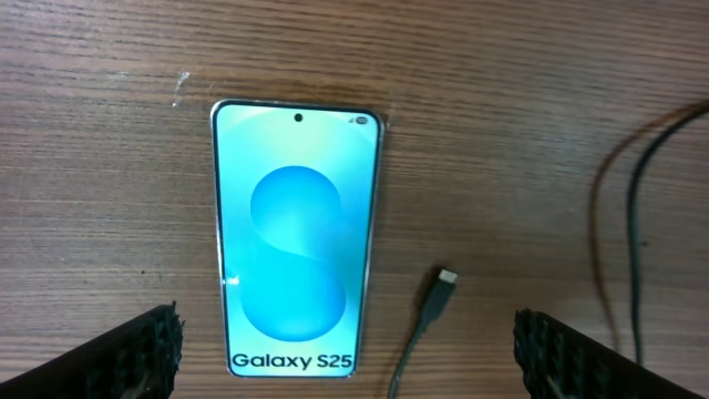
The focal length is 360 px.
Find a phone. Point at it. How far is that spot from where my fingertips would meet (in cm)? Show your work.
Where the fingertips would meet: at (351, 327), depth ≈ 9.5 cm
Phone: at (296, 150), depth ≈ 15.0 cm
Forward = object depth - fingertip depth = 15.0 - 9.5 = 5.5 cm
Right of the fingertips ≈ -2.3 cm
Down from the fingertips ≈ -5.5 cm
Straight-line distance = sqrt(forward^2 + right^2 + down^2) = sqrt(5.5^2 + (-2.3)^2 + (-5.5)^2) = 8.1 cm
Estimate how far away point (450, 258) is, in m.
0.186
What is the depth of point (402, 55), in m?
0.149
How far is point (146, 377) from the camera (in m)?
0.082
